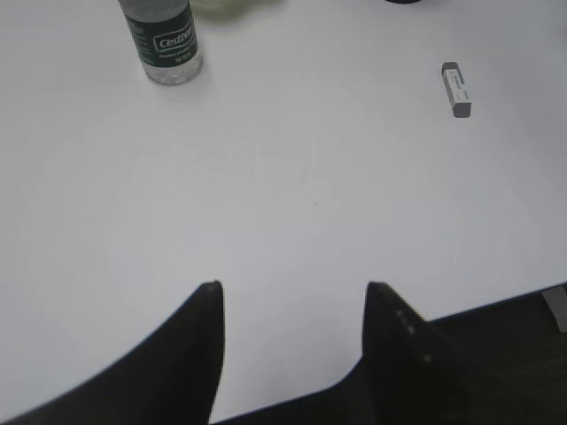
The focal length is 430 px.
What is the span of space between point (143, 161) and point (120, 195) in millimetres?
38

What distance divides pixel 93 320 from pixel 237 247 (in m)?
0.118

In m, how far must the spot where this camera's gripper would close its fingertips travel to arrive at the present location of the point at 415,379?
0.048

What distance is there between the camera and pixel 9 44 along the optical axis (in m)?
0.460

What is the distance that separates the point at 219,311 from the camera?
0.362 feet

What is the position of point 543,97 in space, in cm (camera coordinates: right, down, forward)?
(26.2, -10.1, 44.5)

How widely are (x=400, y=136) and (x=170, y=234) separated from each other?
0.230 metres

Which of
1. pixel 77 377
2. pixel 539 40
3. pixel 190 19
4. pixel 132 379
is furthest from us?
pixel 539 40

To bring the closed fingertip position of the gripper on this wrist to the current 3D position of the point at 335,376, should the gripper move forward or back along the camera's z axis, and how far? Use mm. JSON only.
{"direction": "forward", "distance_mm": 188}

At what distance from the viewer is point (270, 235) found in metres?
0.360

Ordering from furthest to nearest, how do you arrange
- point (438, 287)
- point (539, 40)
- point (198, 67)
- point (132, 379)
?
point (539, 40) → point (198, 67) → point (438, 287) → point (132, 379)

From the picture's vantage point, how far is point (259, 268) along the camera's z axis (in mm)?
346

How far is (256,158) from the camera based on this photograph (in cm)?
39.8

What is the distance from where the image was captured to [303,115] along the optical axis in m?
0.425

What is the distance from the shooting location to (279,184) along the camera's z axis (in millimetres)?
385

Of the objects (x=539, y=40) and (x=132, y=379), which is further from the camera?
(x=539, y=40)

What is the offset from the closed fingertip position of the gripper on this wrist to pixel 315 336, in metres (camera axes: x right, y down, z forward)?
(0.021, 0.071, 0.201)

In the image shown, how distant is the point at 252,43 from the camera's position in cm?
47.1

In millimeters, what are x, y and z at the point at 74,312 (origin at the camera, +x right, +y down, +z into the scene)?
(-155, 85, 326)

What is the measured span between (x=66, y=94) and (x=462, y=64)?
1.324ft

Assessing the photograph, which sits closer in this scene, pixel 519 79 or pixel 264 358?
pixel 264 358

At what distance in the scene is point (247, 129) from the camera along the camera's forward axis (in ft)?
1.358

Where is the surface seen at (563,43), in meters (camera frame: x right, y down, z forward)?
(0.309, -0.170, 0.486)

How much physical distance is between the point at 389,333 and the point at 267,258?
0.853 ft

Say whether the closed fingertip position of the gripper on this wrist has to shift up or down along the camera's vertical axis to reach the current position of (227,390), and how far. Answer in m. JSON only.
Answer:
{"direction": "down", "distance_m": 0.101}

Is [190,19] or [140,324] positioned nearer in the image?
[140,324]

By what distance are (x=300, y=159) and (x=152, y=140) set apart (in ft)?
0.453
